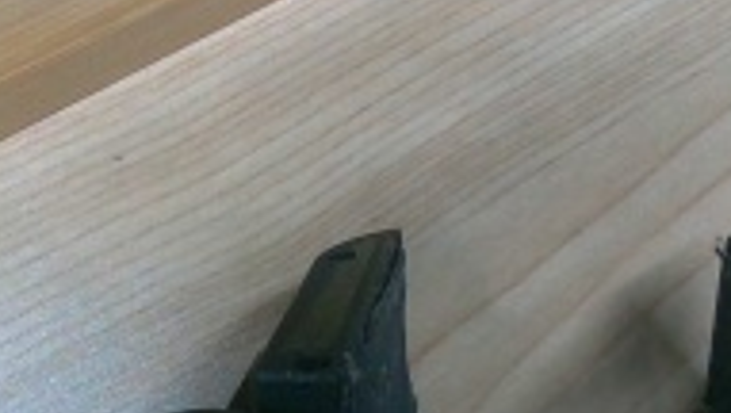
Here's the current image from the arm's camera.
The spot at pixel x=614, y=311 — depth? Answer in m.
0.111 m
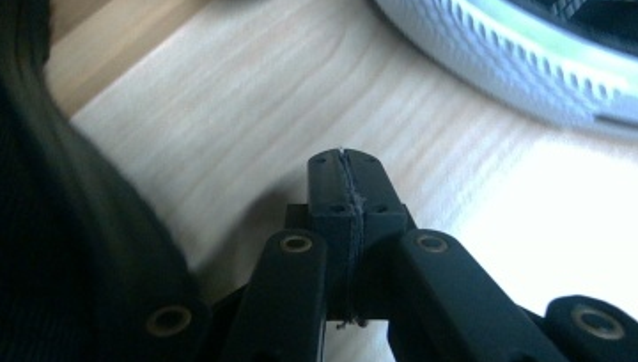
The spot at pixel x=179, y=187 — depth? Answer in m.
0.131 m
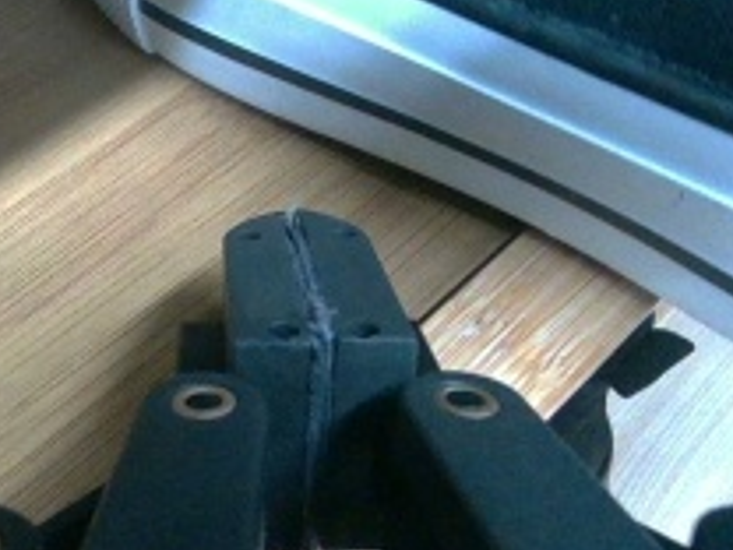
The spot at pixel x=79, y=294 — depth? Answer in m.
0.113 m
